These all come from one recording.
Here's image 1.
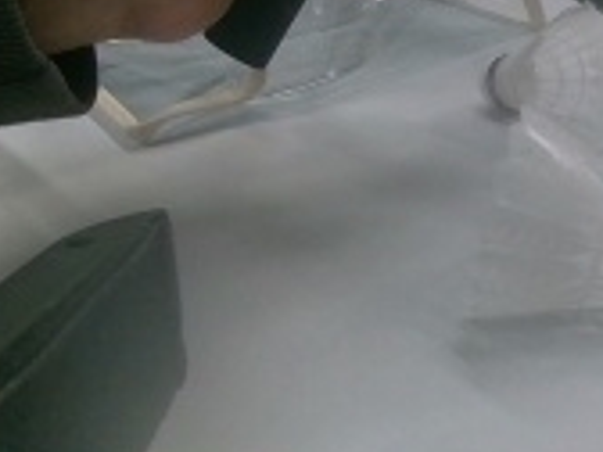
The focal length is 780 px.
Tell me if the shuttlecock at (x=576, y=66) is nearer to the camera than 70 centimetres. yes
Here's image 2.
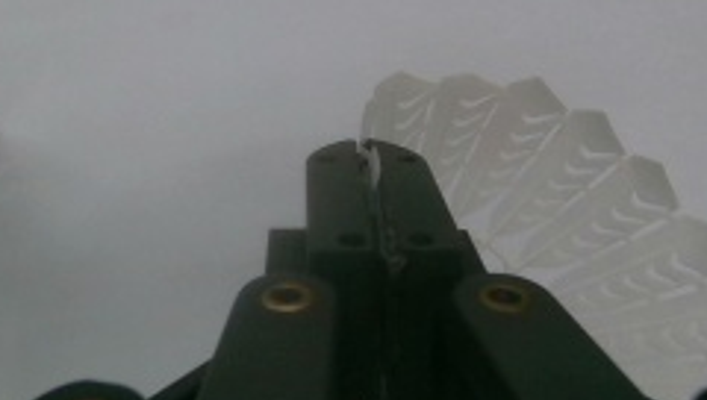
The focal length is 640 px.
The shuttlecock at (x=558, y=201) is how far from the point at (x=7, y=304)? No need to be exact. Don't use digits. fifteen centimetres
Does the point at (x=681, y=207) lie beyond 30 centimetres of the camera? no
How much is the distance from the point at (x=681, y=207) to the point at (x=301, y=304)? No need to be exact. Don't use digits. seventeen centimetres
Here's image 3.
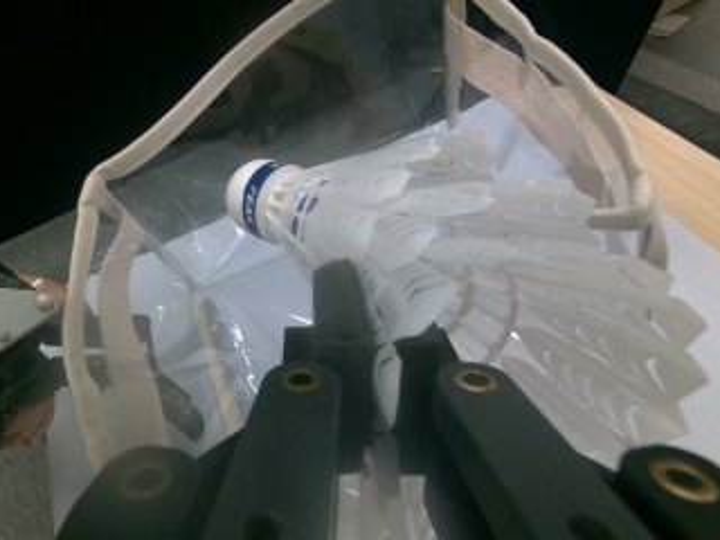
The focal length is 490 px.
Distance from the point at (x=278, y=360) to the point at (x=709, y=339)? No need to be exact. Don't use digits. twenty-nine centimetres
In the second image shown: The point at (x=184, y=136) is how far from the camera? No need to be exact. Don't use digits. twenty centimetres
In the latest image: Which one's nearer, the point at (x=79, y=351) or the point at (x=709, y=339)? the point at (x=79, y=351)
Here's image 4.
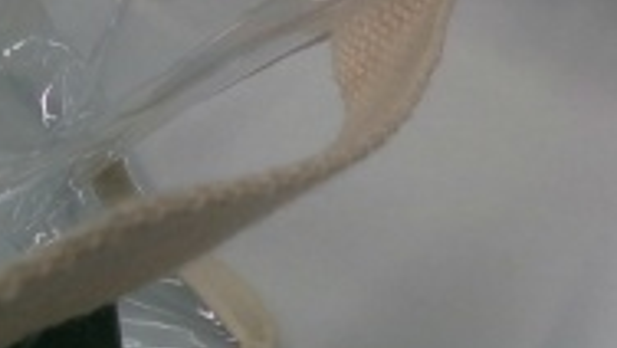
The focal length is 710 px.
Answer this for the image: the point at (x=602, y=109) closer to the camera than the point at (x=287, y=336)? no
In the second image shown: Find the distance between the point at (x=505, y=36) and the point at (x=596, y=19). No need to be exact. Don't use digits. four centimetres
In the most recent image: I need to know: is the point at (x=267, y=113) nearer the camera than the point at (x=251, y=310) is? no
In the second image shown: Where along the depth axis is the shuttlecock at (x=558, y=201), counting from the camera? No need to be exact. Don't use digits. eighteen centimetres
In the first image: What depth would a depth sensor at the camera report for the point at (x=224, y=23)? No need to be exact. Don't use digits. twenty-five centimetres
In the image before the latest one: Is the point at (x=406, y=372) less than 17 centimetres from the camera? yes
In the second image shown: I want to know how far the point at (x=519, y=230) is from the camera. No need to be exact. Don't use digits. eighteen centimetres
